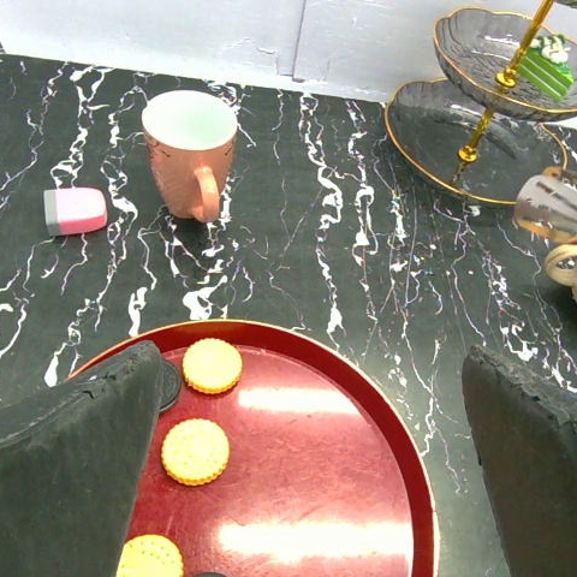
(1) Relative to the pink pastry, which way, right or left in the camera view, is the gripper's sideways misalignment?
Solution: right
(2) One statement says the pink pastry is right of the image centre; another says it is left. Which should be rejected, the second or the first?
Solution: the first
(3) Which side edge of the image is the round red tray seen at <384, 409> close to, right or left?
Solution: right
